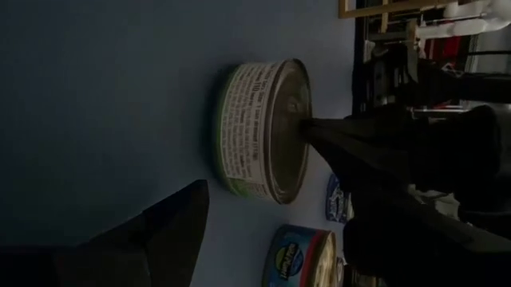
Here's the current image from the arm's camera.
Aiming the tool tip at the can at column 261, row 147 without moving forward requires 0.8 centimeters left and 0.9 centimeters up.
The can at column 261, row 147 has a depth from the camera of 13.4 centimeters.
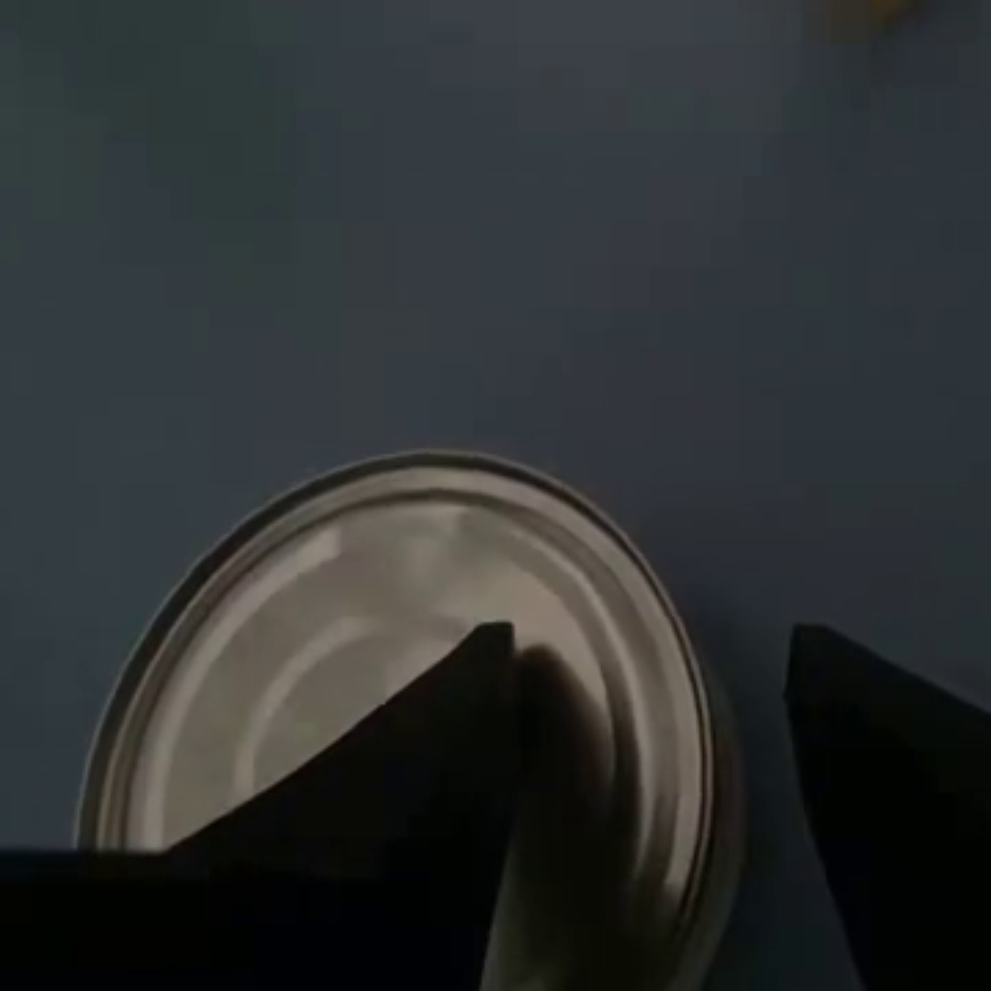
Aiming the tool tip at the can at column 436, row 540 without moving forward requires 2.9 centimeters left and 0.8 centimeters up.
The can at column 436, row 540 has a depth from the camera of 12.1 centimeters.
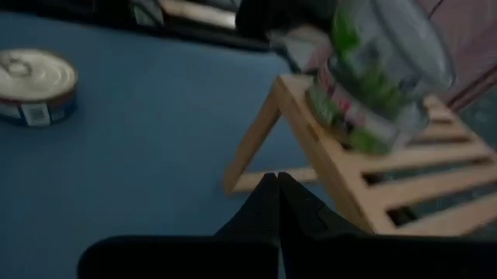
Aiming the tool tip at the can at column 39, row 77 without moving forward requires 23.7 centimeters left and 2.7 centimeters up.
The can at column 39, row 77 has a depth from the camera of 26.6 centimeters.
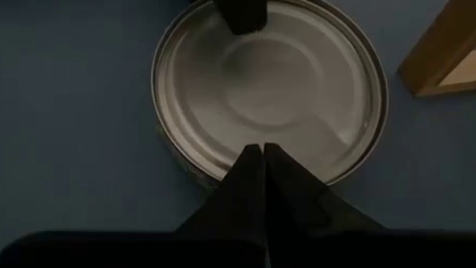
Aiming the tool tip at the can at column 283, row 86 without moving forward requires 1.1 centimeters right and 1.5 centimeters up.
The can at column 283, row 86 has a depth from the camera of 13.1 centimeters.
